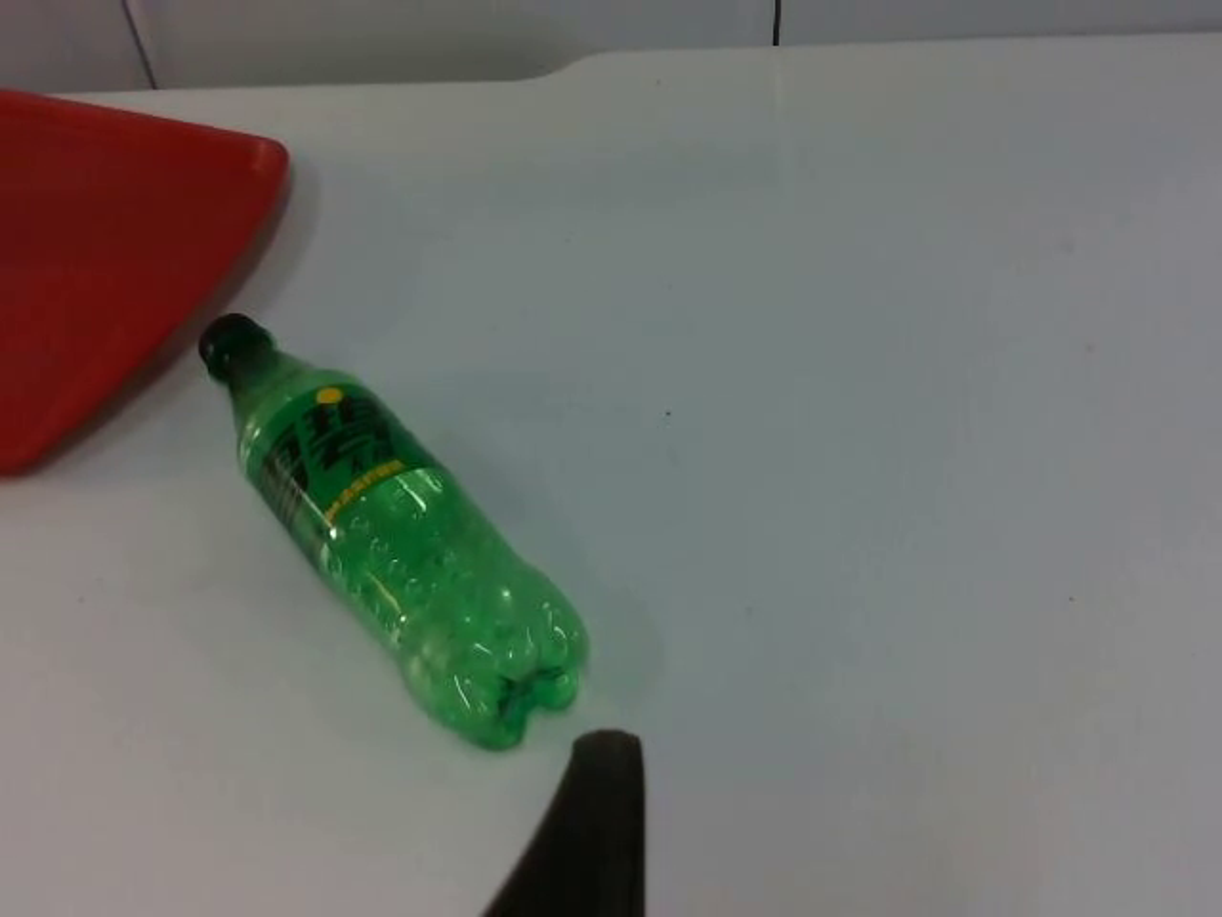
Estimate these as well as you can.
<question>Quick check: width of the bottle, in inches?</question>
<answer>2.4in.</answer>
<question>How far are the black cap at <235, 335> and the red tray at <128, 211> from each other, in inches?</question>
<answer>6.6in.</answer>
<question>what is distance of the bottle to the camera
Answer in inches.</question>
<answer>16.1in.</answer>
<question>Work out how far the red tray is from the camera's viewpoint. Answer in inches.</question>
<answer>25.0in.</answer>
